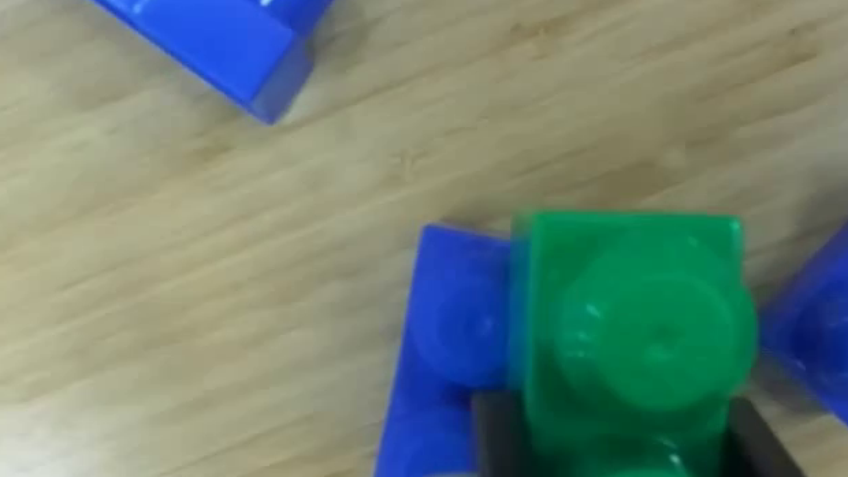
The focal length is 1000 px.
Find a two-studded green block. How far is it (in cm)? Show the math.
Position in the image: (629, 295)
Endpoints: (528, 428), (722, 428)
Apparent size = 722 - 528 = 194 px
Real size ≈ 3.0 cm
Depth = focal length * real size / apparent size = 1000 * 3.0 / 194 = 15.5 cm
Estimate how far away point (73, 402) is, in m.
0.261
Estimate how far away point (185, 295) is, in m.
0.255
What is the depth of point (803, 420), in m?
0.247
